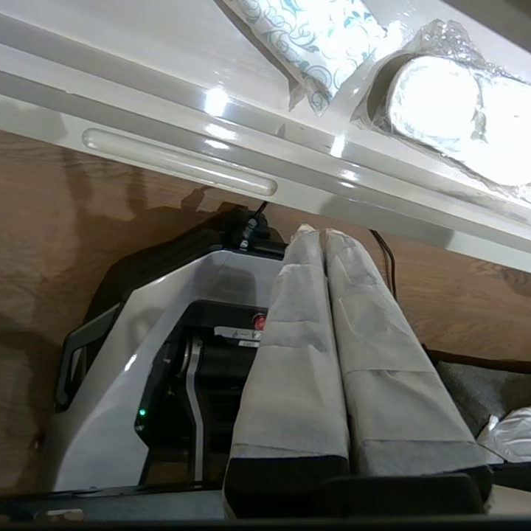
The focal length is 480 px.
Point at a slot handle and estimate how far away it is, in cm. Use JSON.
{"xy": [178, 161], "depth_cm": 28.4}
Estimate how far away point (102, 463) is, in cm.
86.8
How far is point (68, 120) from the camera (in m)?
0.263
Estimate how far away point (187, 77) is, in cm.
47.3
